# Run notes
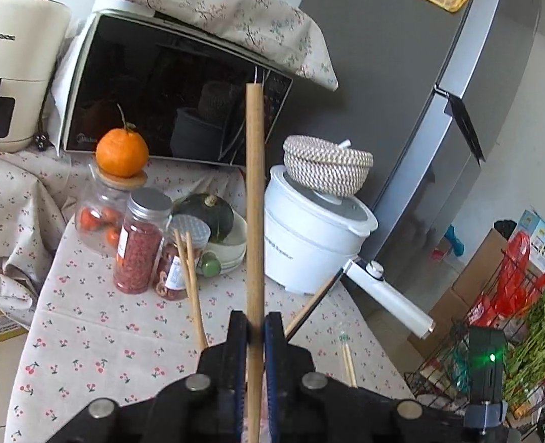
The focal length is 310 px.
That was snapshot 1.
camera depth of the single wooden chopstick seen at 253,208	12.2 centimetres
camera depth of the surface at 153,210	35.6 centimetres
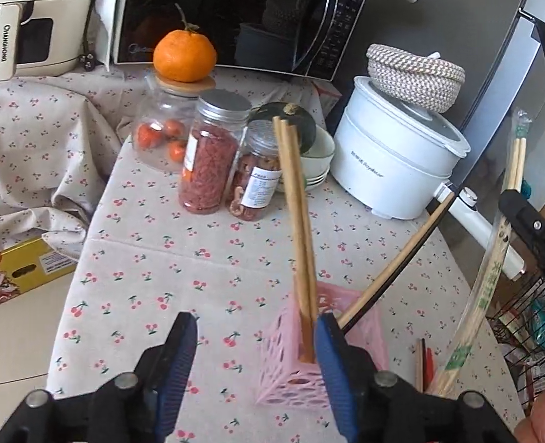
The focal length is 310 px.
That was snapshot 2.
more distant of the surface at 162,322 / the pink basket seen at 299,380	the surface at 162,322
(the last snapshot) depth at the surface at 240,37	46.4 centimetres
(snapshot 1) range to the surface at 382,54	68.7 centimetres
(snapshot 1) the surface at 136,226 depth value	36.5 centimetres
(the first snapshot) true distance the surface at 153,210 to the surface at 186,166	34.1 centimetres
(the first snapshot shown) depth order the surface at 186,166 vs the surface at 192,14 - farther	the surface at 186,166
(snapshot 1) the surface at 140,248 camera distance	37.6 centimetres
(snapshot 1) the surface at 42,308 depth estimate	30.6 centimetres
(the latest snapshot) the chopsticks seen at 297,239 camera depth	19.7 centimetres
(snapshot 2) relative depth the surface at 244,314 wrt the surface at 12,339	-11.5 centimetres
